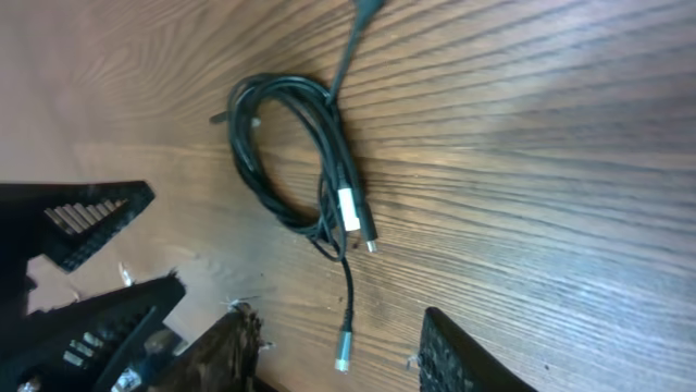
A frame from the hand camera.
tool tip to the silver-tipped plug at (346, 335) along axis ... 0.15 metres.
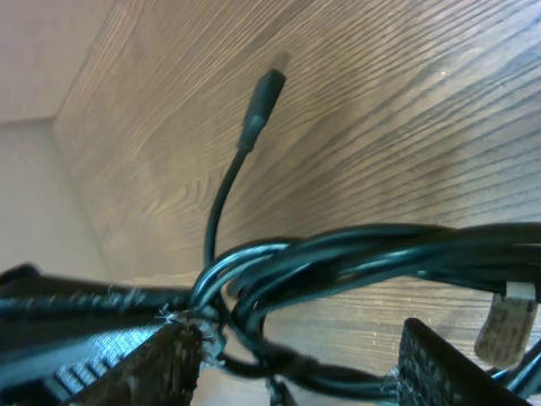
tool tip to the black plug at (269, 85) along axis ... 0.27 metres.
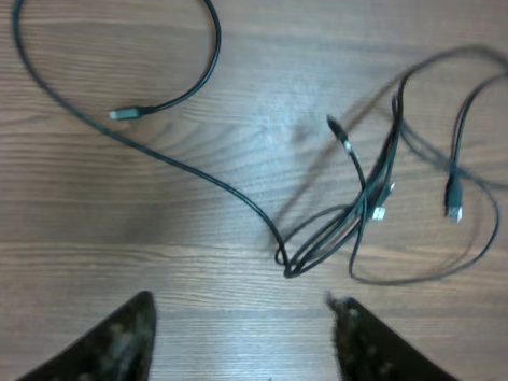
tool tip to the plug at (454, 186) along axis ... 0.27 metres.
